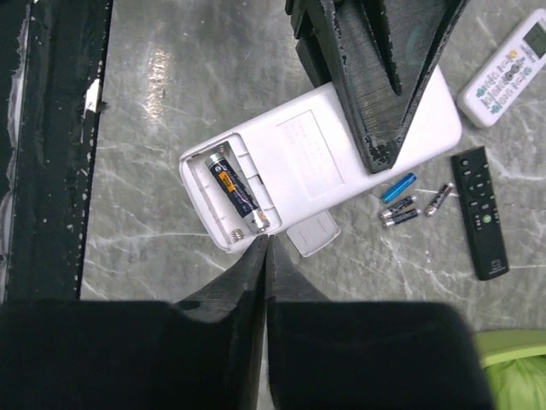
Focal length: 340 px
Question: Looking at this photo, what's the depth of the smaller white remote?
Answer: roughly 13.8 in

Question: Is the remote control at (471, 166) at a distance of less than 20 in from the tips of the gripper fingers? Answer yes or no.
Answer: yes

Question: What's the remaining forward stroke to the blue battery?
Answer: roughly 6.7 in

